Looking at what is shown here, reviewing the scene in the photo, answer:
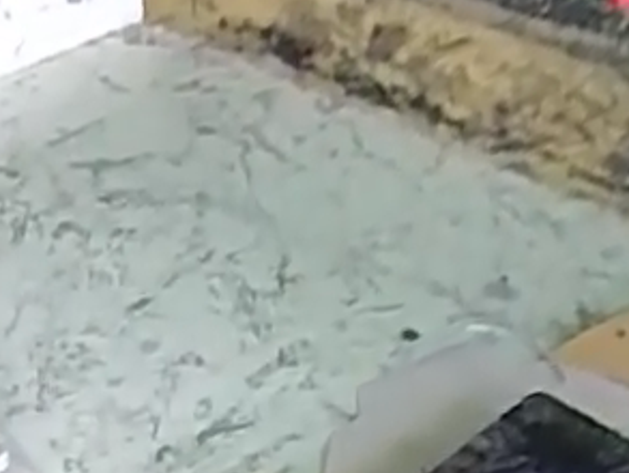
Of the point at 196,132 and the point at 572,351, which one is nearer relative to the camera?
the point at 572,351

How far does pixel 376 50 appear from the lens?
68.6cm

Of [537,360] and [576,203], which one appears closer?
[537,360]

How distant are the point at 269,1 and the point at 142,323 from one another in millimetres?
259

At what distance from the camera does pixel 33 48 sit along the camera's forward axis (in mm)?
716

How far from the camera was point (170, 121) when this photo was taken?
66.6cm

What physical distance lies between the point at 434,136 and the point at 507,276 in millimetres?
123

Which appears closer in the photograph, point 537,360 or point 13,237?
point 537,360

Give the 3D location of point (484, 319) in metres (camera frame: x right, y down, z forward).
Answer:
(0.069, 0.035, 0.532)

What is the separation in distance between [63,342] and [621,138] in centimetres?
27.4

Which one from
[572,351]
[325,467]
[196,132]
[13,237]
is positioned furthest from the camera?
[196,132]

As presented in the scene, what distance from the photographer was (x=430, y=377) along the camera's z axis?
50.2 cm

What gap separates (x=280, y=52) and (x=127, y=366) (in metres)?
0.27

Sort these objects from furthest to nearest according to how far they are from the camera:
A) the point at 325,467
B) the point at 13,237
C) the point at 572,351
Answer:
the point at 13,237 → the point at 572,351 → the point at 325,467

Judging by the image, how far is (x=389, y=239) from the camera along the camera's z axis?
57.6 centimetres

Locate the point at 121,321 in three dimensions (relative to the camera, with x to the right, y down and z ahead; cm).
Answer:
(-8.1, 3.6, 52.7)

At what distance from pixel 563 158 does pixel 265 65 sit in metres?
0.18

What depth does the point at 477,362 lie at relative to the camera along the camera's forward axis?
0.51 meters

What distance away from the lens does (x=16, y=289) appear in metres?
0.55

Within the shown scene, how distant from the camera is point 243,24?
73.2 cm

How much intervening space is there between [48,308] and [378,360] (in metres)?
0.14

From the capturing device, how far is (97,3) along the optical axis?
73.6 cm

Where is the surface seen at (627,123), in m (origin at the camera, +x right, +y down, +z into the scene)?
(0.140, -0.050, 0.603)
